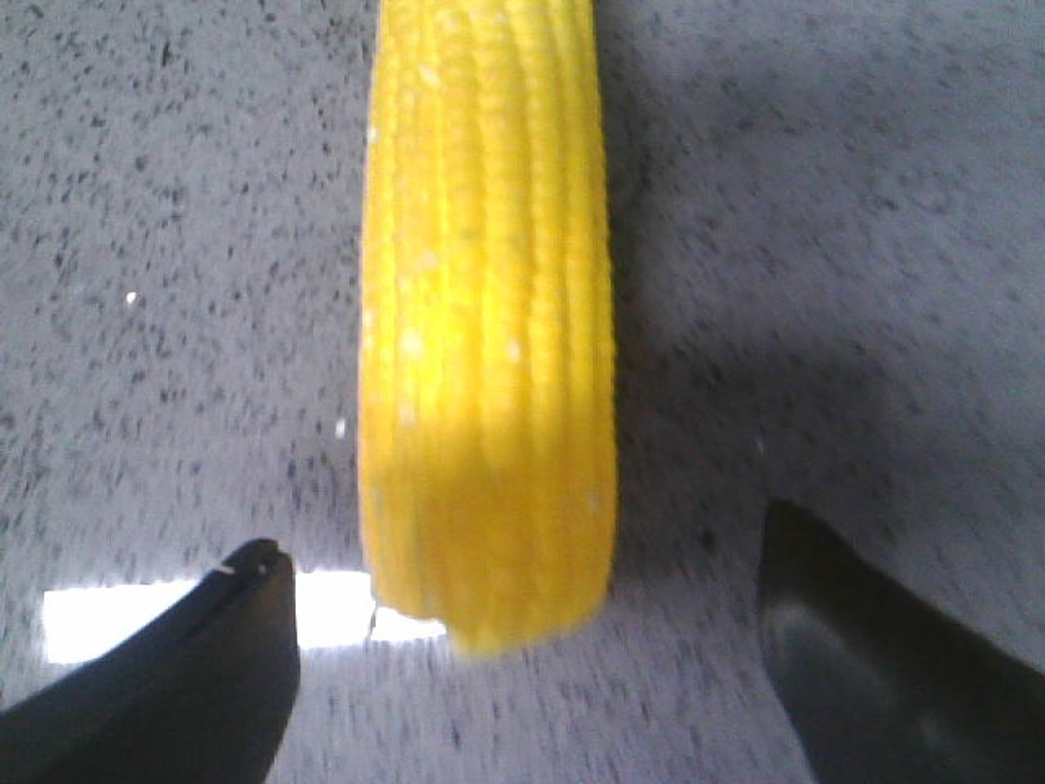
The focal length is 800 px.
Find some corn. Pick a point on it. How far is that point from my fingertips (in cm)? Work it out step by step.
Where the fingertips would meet: at (538, 593), depth ≈ 11.7 cm
Corn: at (487, 453), depth ≈ 14.3 cm
Ahead = object depth - fingertip depth = 14.3 - 11.7 = 2.6 cm
Right of the fingertips ≈ -0.8 cm
Down from the fingertips ≈ -1.8 cm
Straight-line distance = sqrt(ahead^2 + right^2 + down^2) = sqrt(2.6^2 + (-0.8)^2 + (-1.8)^2) = 3.3 cm
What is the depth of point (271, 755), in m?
0.106
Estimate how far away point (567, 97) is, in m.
0.152
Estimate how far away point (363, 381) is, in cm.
15.5
